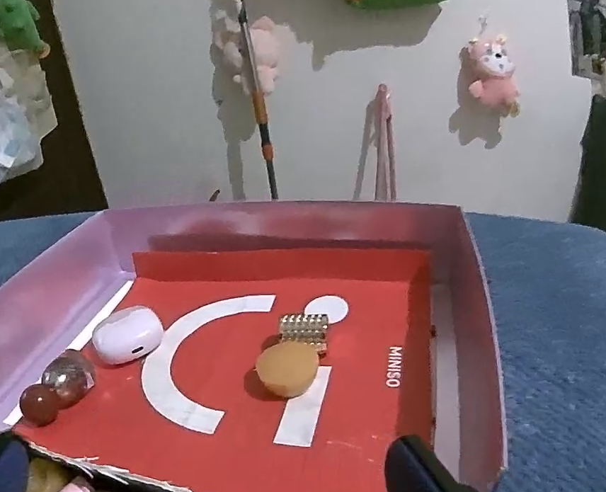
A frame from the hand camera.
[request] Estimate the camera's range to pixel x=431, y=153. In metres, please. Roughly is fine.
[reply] 1.41
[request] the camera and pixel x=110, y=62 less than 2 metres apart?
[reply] yes
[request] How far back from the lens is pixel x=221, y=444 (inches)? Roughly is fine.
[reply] 8
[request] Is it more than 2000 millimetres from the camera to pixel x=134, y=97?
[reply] no
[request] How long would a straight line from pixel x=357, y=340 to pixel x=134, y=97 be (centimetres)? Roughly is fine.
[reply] 141
